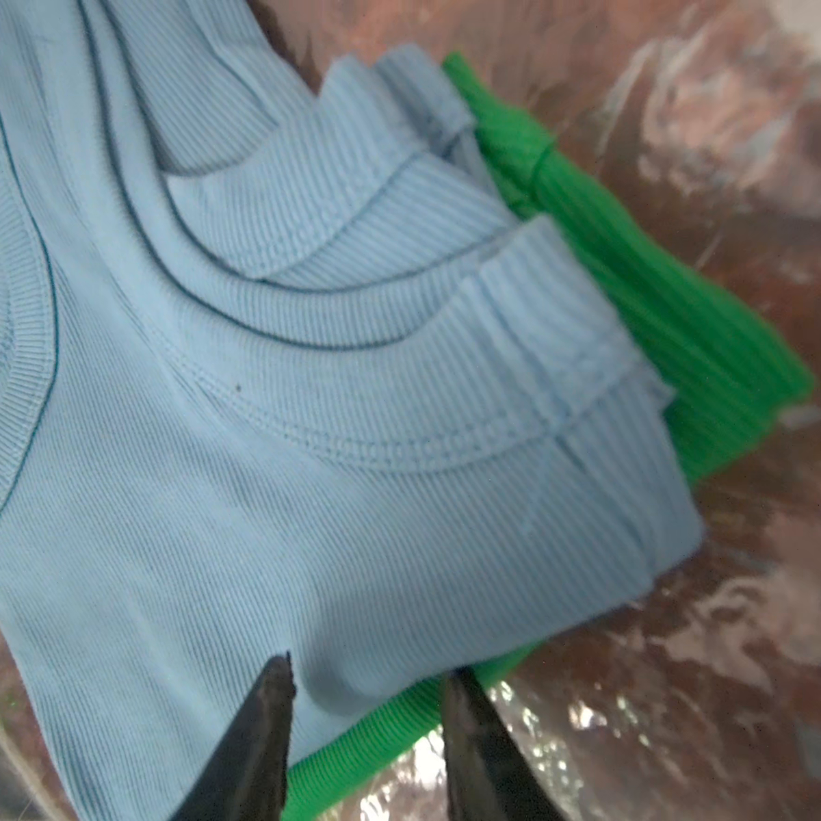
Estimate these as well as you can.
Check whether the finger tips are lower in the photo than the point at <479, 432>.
Yes.

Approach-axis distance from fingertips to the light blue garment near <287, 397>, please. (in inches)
0.7 in.

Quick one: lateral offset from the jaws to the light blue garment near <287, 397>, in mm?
Left: 15 mm.

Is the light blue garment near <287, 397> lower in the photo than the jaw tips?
No.

